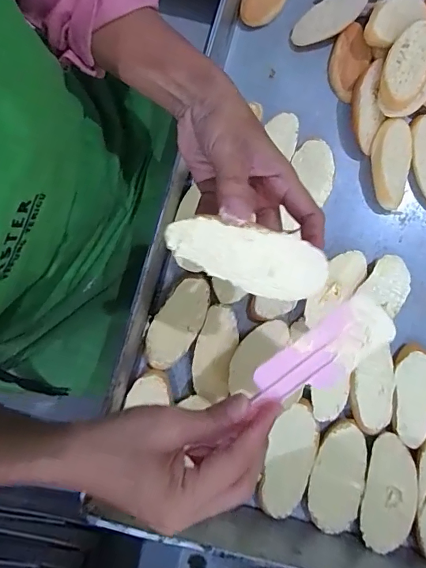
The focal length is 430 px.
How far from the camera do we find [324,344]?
0.27 m

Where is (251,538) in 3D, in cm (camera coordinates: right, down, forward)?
(3.7, 19.0, 38.4)

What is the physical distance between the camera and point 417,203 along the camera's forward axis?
404 mm

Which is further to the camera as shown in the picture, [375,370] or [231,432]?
[375,370]

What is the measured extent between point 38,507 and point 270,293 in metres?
0.85

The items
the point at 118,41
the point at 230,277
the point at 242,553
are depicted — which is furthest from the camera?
the point at 242,553

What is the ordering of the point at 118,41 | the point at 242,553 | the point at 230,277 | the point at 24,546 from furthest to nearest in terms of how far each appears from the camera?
the point at 24,546, the point at 242,553, the point at 118,41, the point at 230,277

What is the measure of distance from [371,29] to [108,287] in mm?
375

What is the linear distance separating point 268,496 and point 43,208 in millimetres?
305

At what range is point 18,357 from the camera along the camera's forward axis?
0.47 m

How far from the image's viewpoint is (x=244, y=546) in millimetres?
374

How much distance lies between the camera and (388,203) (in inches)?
15.46

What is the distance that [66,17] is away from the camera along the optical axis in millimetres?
298

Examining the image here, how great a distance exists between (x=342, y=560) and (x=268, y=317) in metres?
0.20

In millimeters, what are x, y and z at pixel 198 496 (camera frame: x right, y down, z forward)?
(-4, 112, 273)

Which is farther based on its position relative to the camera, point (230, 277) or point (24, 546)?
point (24, 546)

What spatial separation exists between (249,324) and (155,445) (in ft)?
0.56

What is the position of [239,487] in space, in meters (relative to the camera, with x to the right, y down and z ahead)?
(0.020, 0.114, 0.285)

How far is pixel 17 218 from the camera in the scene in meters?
0.25

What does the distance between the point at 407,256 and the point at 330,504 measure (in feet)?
0.76

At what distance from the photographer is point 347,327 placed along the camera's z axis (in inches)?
10.48

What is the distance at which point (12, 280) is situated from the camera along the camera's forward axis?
0.947 ft

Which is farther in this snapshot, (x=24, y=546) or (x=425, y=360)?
(x=24, y=546)
